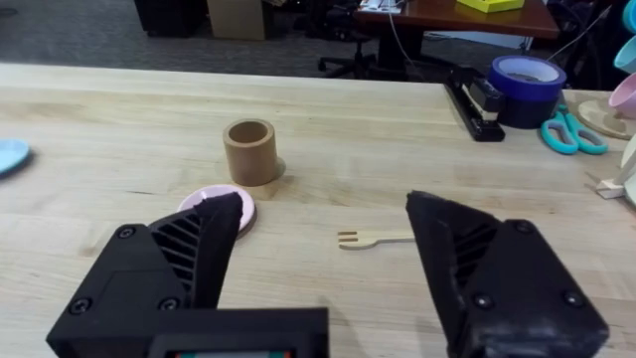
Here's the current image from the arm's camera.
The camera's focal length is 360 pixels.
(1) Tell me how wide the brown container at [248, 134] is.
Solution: 0.054 meters.
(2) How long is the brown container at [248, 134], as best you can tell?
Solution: 0.077 meters.
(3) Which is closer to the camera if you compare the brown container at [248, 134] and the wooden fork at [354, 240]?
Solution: The wooden fork.
